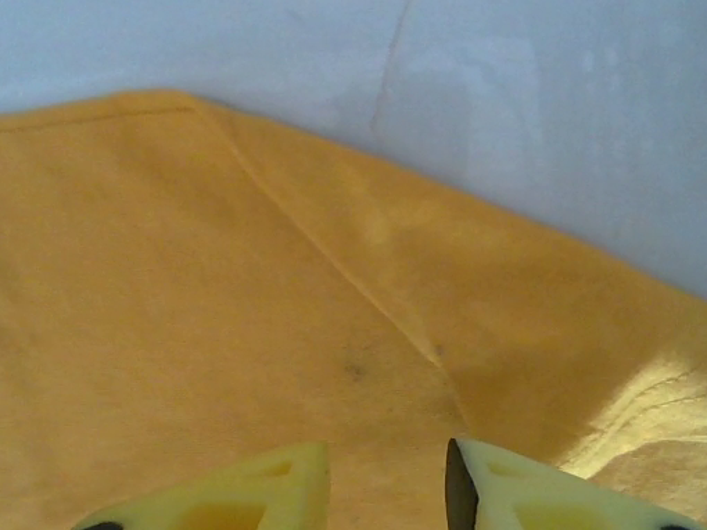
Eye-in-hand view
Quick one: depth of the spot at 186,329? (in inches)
5.2
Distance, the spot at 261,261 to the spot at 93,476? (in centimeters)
7.5
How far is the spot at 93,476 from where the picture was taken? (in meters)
0.144
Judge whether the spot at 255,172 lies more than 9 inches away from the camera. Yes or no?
no
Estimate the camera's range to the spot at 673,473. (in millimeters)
132
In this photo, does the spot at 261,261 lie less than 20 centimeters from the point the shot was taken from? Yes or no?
yes
